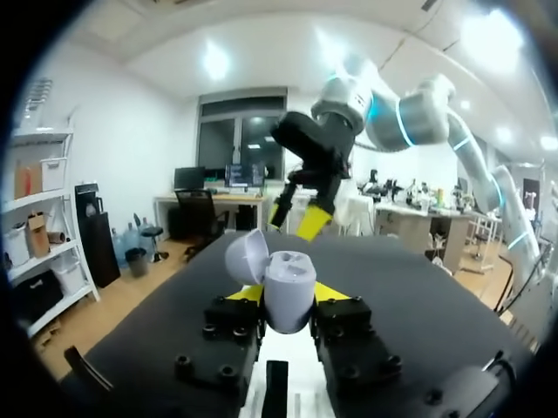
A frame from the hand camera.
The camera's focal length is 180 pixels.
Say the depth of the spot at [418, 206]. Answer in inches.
I'd say 63.3 inches.
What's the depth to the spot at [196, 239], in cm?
265.1 centimeters or so.
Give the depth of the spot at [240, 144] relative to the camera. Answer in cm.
That's 294.6 centimeters.
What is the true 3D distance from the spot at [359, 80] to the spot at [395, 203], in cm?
It comes to 195.3 centimeters.
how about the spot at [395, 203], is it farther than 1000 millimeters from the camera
yes
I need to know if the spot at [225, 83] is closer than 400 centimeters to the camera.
yes
